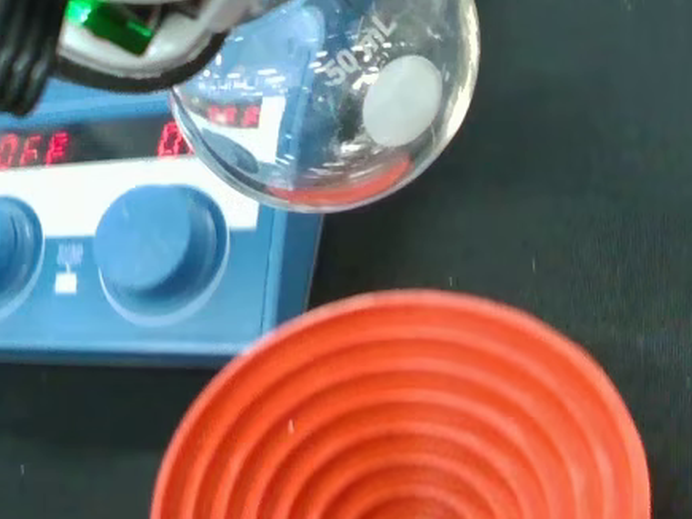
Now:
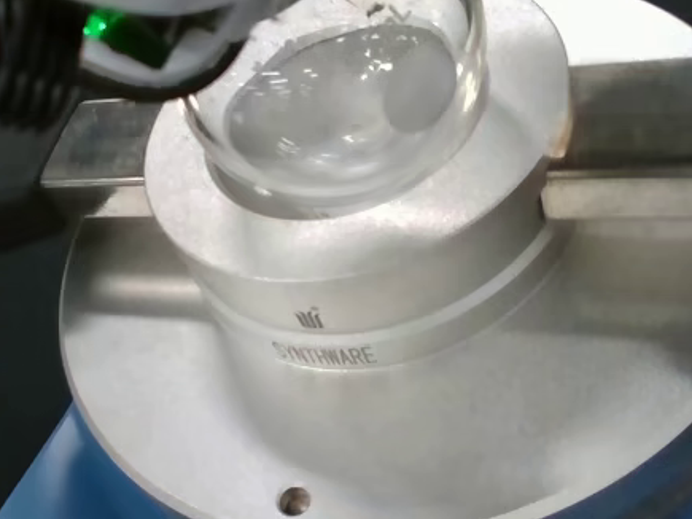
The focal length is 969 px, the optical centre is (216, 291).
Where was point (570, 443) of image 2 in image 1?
out of view
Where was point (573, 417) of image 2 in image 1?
out of view
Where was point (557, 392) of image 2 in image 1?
out of view
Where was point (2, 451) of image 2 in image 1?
out of view
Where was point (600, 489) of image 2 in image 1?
out of view
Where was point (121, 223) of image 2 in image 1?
out of view
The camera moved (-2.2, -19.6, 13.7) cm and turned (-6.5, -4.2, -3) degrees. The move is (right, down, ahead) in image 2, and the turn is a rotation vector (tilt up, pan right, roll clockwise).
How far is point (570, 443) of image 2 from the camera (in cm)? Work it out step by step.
In image 1: out of view, so can't triangulate
Estimated depth ≈ 15.2 cm
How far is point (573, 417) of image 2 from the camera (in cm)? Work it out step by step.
In image 1: out of view, so can't triangulate
Estimated depth ≈ 15.4 cm
